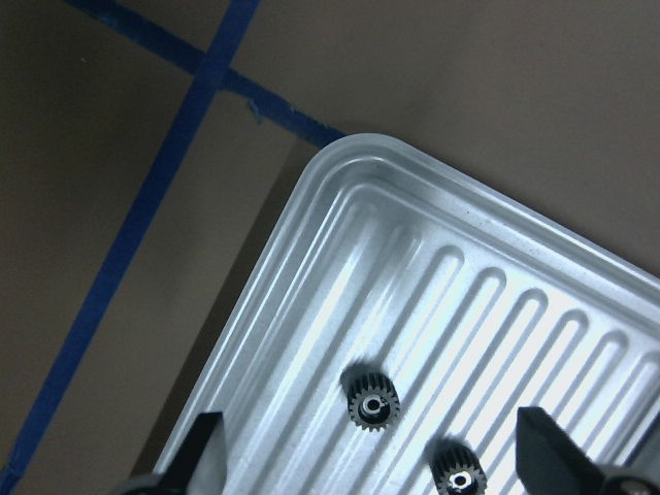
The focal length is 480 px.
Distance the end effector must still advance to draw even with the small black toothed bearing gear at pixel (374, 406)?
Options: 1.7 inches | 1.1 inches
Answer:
1.7 inches
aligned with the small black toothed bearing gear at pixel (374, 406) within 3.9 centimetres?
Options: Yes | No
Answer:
Yes
